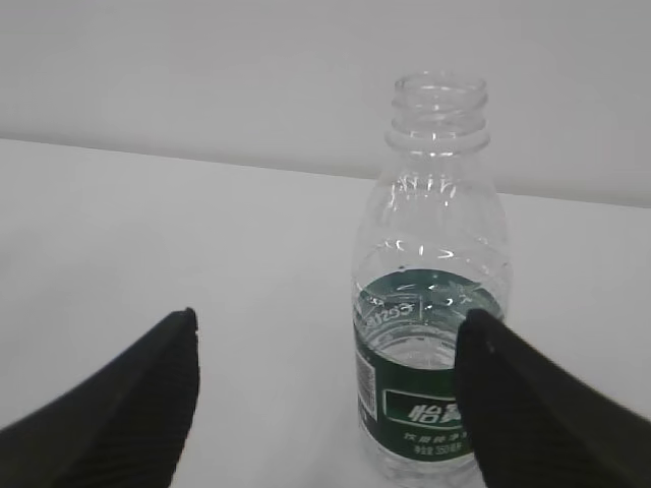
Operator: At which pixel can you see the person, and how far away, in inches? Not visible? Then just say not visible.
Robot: not visible
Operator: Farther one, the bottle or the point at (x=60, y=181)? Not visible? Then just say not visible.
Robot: The point at (x=60, y=181)
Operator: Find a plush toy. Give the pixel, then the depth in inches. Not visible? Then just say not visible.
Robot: not visible
